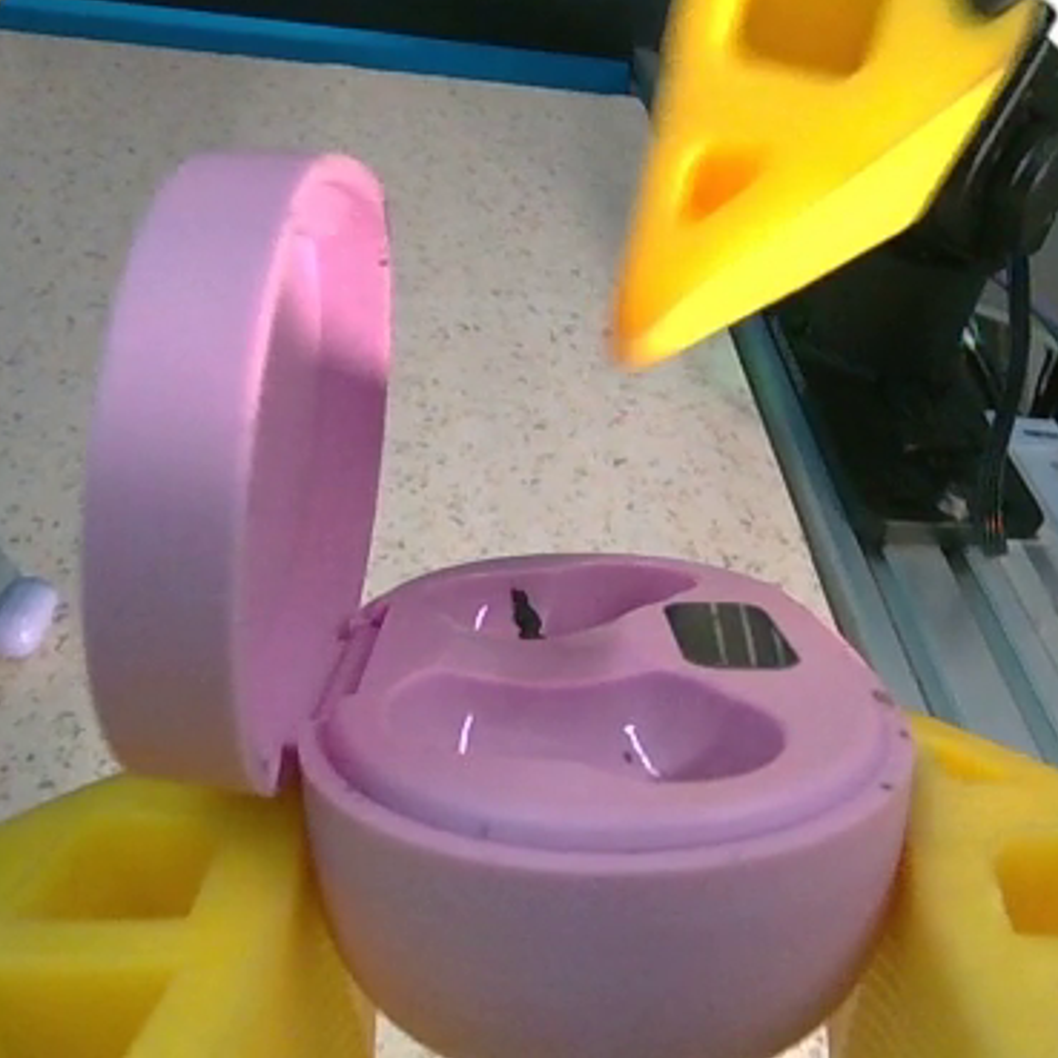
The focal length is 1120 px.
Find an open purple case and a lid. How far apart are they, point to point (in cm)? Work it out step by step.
Open purple case: at (606, 804), depth ≈ 5.7 cm
Lid: at (233, 474), depth ≈ 5.2 cm
Offset in the image plane ≈ 2.5 cm
Depth offset = 5.7 − 5.2 = 0.5 cm
Distance = √(offset in the image plane² + depth offset²) = √(2.5² + 0.5²) = 2.5 cm
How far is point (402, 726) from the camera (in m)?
0.066
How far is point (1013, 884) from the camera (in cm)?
6.7
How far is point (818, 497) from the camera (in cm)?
38.7
